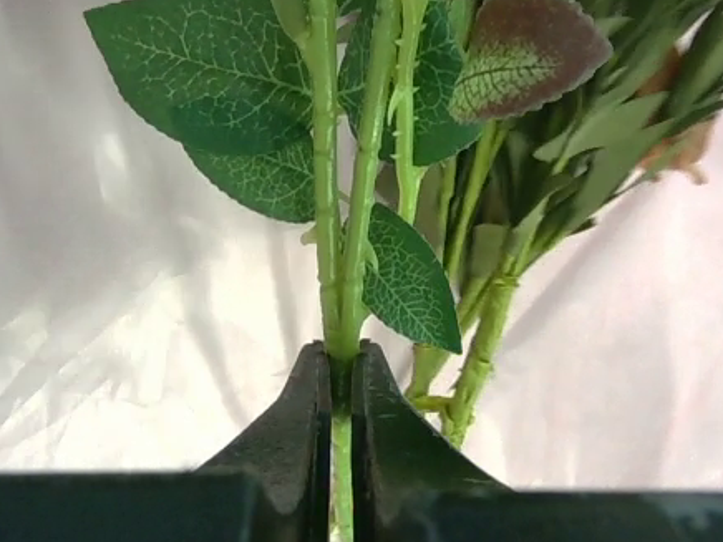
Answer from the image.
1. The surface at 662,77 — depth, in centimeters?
21 cm
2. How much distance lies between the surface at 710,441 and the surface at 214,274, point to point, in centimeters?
32 cm
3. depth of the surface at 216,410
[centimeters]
19 cm
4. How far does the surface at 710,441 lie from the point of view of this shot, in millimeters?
370 mm
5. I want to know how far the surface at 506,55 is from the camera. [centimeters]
11 cm
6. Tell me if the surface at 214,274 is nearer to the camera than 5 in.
no
